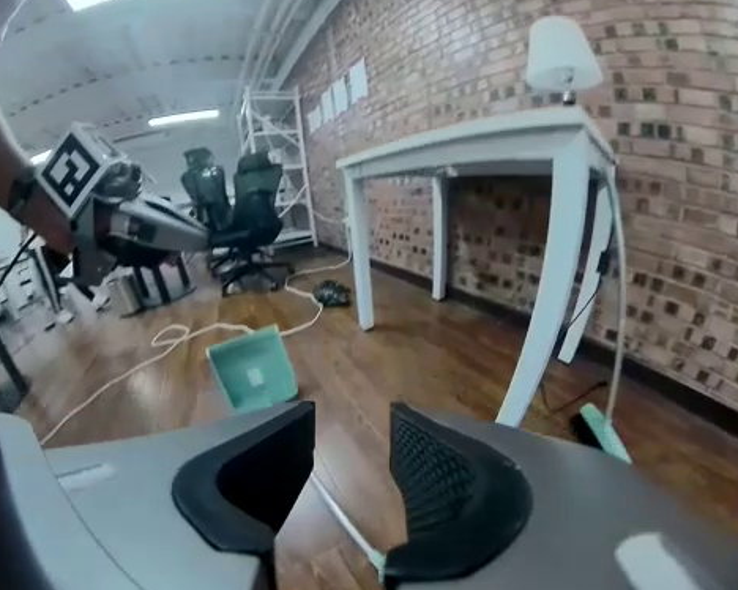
Need the farther of the point at [253, 138] and the point at [156, 224] from the camera. the point at [253, 138]
What distance separates the point at [470, 380] from the camera, in feet? ~2.6 feet
Do you think the point at [320, 237] or the point at [470, 328] is closer to the camera? the point at [470, 328]
Is the point at [264, 237] nearer the camera than the point at [388, 89], or is it the reverse? the point at [388, 89]
Can you estimate how far the point at [156, 224] is from the point at [388, 89], in feet? ~5.4 feet
